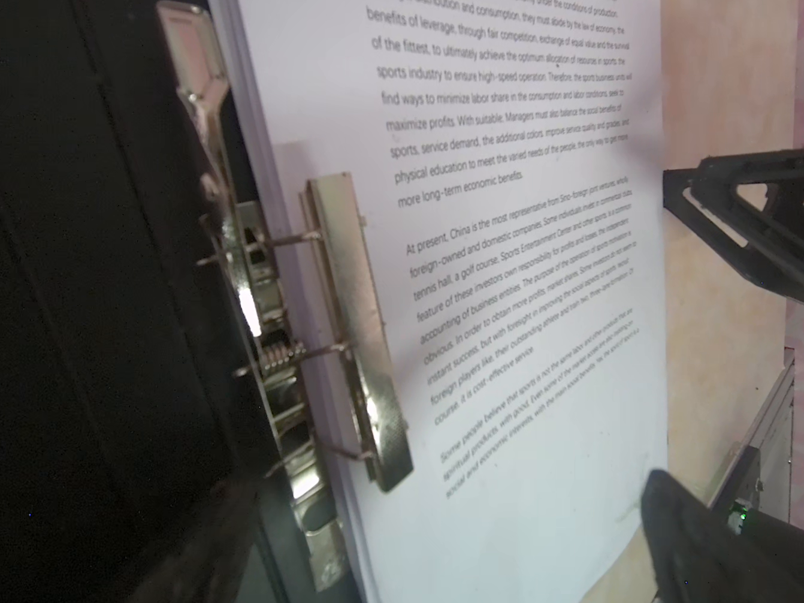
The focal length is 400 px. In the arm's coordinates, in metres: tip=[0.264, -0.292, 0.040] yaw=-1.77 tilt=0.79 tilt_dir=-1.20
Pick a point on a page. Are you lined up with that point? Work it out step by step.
Page: at (454, 36)
Where the gripper would land if it went straight down: (414, 474)
Gap right in the image ≈ 0.027 m
Gap up in the image ≈ 0.114 m
Image right, in the arm's axes = (cos(yaw), sin(yaw)) = (cos(-1.77), sin(-1.77)) = (-0.198, -0.980)
Image up, in the arm's axes = (-sin(yaw), cos(yaw)) = (0.980, -0.198)
Move = gap right * image right + gap up * image up = 0.027 * (-0.198, -0.980) + 0.114 * (0.980, -0.198) = (0.106, -0.049) m
Goal = tip + move = (0.264, -0.292) + (0.106, -0.049) = (0.370, -0.341) m
Length of the move = sqrt(0.106^2 + (-0.049)^2) = 0.117 m
Lined up (within 0.02 m)? 0.117 >= 0.02, so no
